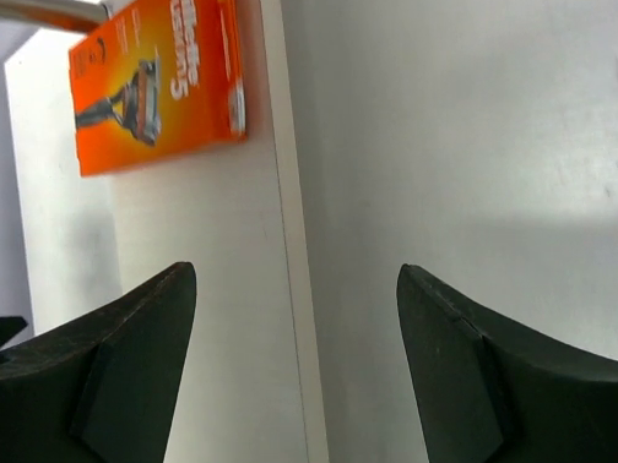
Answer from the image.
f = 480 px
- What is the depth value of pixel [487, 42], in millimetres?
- ~230 millimetres
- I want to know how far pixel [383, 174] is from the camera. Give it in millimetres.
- ~280 millimetres
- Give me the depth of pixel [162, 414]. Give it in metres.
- ~0.117 metres
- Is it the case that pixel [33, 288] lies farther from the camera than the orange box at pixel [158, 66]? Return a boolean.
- true
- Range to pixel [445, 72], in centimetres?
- ~24.7 centimetres
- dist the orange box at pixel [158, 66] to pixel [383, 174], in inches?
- ~5.7 inches
